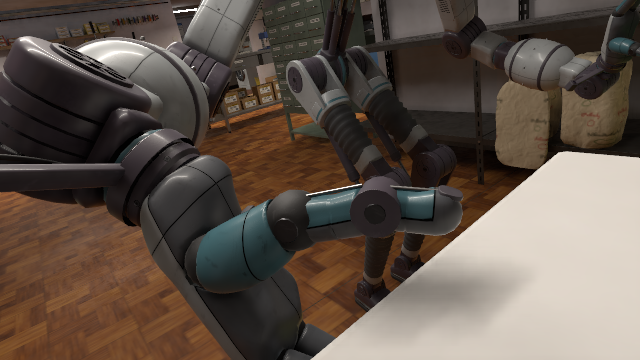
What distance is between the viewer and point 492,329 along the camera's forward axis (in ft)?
0.488

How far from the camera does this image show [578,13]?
170.1 centimetres

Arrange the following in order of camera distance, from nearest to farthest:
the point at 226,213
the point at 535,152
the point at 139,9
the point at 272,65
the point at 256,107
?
1. the point at 226,213
2. the point at 535,152
3. the point at 256,107
4. the point at 139,9
5. the point at 272,65

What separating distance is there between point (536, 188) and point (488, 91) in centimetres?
236.2

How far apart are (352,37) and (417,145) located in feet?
6.644

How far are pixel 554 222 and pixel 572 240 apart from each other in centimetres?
1.9

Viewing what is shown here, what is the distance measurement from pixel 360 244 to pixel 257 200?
3.088 ft

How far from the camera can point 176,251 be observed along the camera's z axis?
0.676 feet

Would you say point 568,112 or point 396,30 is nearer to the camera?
point 568,112

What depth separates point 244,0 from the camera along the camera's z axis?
0.673 meters

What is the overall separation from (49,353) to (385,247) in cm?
129.7

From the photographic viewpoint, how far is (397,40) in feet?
8.071

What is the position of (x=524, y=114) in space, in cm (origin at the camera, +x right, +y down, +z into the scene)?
(91.7, -29.4, 171.0)

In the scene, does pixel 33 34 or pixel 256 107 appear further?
pixel 33 34

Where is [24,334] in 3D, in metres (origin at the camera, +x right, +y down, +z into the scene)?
(-1.197, 0.626, 1.544)

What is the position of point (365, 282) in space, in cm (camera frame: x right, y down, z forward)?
(15.3, 34.4, 128.1)

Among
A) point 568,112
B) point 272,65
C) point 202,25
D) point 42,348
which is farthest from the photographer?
point 272,65

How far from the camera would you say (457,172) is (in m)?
2.259

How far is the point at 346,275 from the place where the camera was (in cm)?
151.3

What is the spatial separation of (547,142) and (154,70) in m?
1.765

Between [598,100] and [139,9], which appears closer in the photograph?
[598,100]

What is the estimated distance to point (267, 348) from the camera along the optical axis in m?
0.209

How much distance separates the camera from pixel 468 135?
2.035 metres
